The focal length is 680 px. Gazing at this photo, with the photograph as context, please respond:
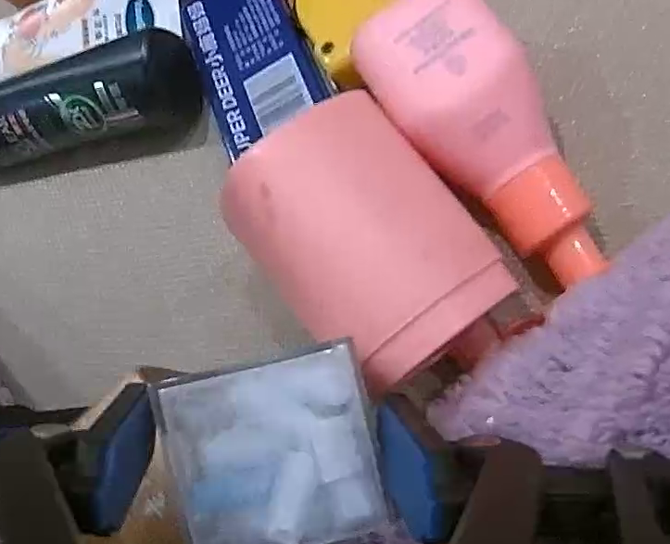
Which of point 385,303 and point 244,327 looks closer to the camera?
point 385,303

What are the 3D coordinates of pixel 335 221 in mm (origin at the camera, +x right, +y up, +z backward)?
(0, 12, -164)

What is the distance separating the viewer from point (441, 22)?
172 millimetres

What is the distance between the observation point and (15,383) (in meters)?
0.25

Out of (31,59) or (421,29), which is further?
(31,59)

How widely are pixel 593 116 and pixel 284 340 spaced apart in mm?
119

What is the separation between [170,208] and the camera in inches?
9.42

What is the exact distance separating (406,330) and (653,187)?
0.09 metres

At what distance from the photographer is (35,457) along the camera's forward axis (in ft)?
0.27

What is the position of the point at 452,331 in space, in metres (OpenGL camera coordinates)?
(0.028, -0.014, -0.155)

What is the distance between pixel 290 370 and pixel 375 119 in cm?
7.9

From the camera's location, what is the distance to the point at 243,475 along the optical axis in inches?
4.68

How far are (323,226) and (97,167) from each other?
0.14 meters

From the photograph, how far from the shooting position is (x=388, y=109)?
180 mm

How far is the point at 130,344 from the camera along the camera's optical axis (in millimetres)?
233

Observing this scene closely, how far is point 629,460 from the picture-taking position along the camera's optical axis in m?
0.09

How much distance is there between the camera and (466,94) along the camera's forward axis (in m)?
0.17

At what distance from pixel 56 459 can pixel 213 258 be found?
143 mm

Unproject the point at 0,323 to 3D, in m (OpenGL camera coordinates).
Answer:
(-0.143, -0.023, -0.261)

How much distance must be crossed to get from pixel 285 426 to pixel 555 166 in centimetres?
10.3

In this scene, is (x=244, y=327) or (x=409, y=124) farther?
(x=244, y=327)
